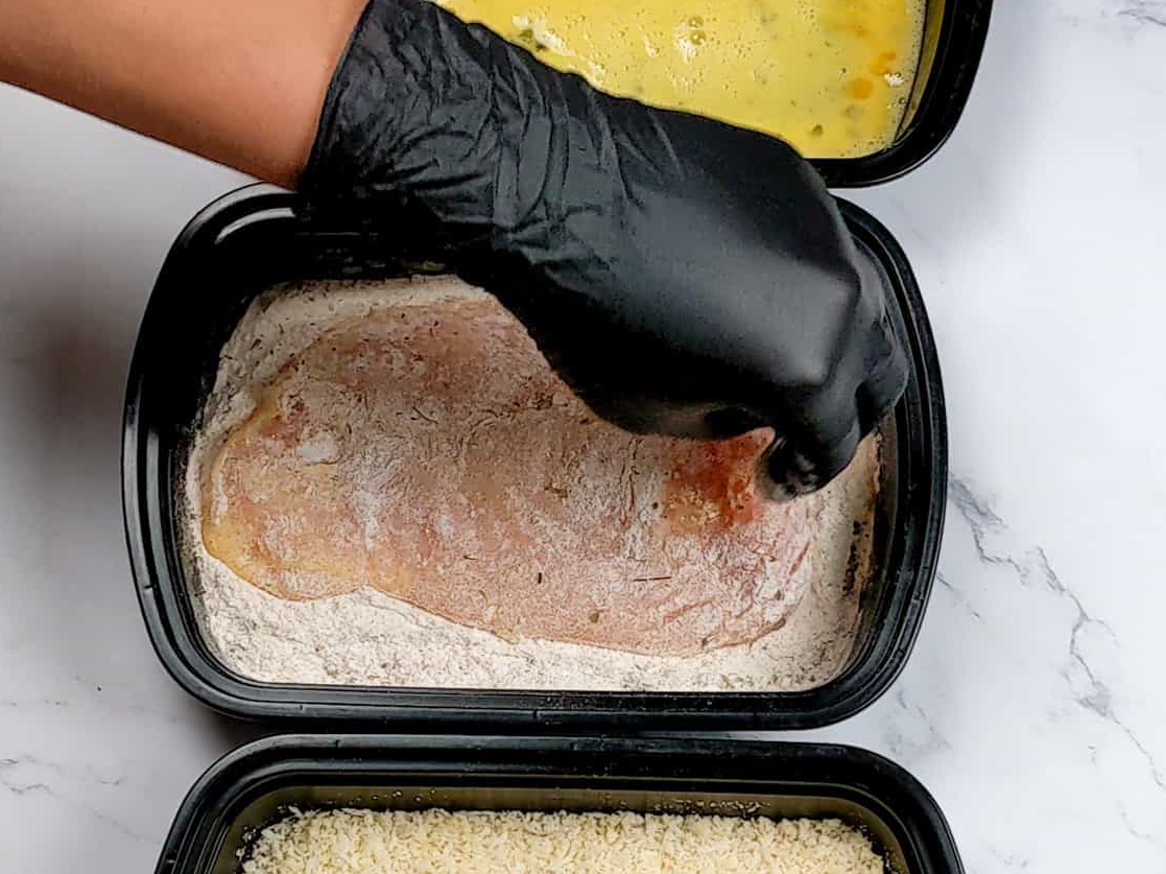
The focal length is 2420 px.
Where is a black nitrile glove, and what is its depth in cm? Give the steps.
Location: (618, 237)
Edges: (340, 66), (887, 408)
Size in the image = √((887 − 340)² + (408 − 66)²) = 645 px
Physical size ≈ 15.4 cm
Distance = focal length × physical size / size in the image = 2420 × 15.4 / 645 = 57.8 cm
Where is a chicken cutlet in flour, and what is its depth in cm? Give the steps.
Location: (497, 494)
Edges: (232, 430), (804, 571)
Size in the image = √((804 − 232)² + (571 − 430)²) = 589 px
Physical size ≈ 16.4 cm
Distance = focal length × physical size / size in the image = 2420 × 16.4 / 589 = 67.4 cm
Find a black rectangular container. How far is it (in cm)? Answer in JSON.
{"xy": [558, 787], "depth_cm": 65.0}
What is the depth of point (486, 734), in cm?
63.7
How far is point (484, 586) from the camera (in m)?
0.670
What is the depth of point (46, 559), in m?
0.695
